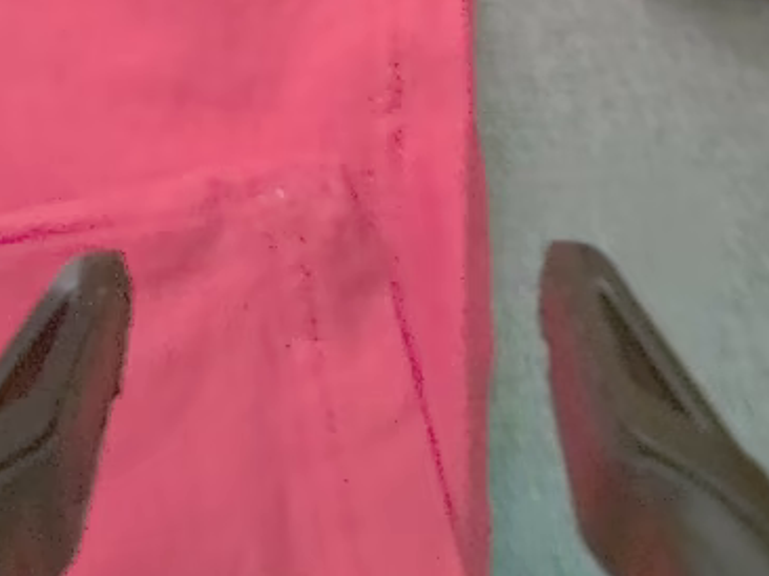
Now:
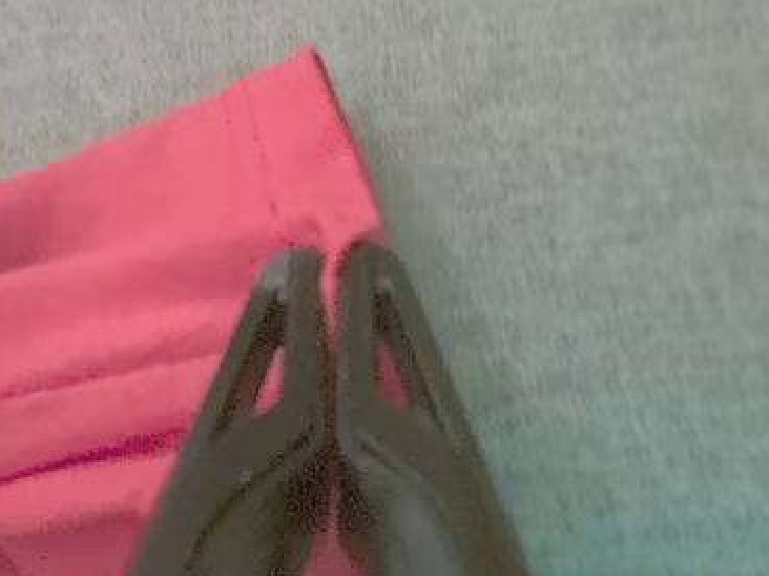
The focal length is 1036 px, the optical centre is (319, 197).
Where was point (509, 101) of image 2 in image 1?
out of view
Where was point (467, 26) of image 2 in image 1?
out of view
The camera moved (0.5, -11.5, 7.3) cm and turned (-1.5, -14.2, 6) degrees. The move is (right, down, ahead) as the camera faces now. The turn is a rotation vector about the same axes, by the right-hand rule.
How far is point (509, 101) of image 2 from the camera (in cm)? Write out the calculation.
Same point in image 1: out of view, so can't triangulate
Estimated depth: about 16.3 cm
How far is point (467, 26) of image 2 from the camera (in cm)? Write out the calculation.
Same point in image 1: out of view, so can't triangulate
Estimated depth: about 17.3 cm
